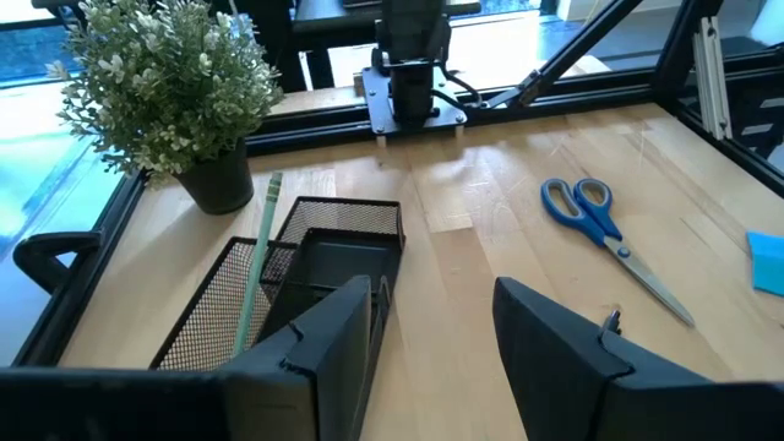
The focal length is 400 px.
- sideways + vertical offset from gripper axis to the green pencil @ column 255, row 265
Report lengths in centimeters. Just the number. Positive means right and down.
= -10.6, 6.2
